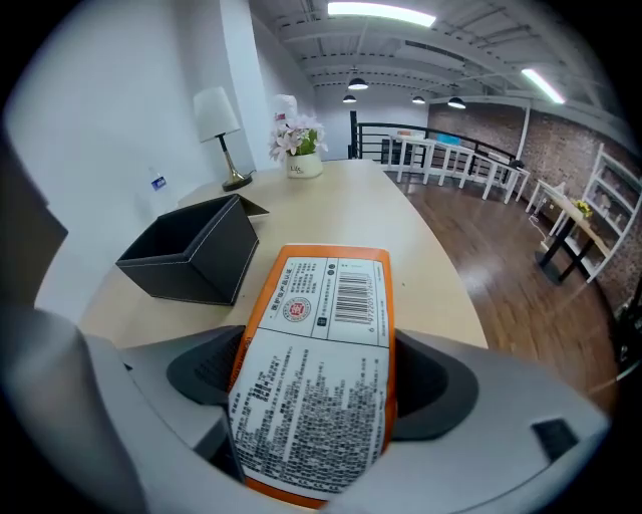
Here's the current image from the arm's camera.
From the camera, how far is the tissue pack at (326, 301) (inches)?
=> 3.5
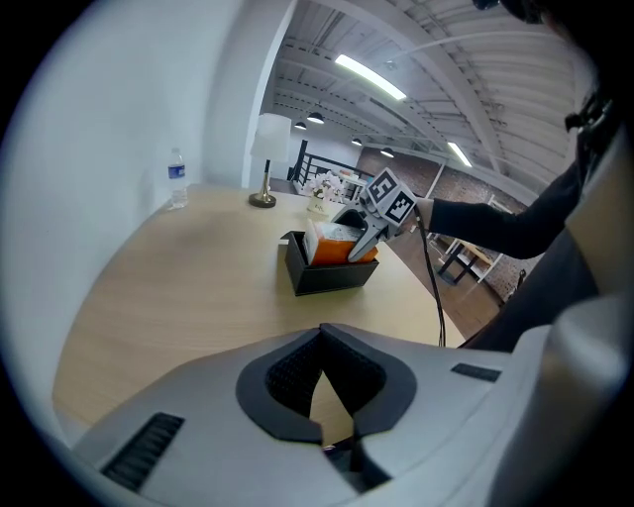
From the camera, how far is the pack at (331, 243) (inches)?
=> 11.2
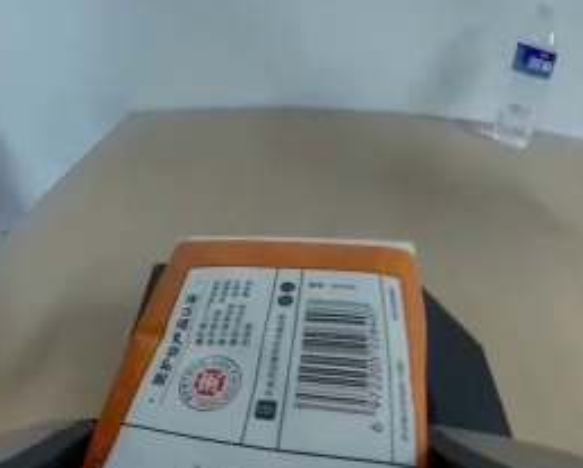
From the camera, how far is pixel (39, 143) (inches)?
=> 26.3
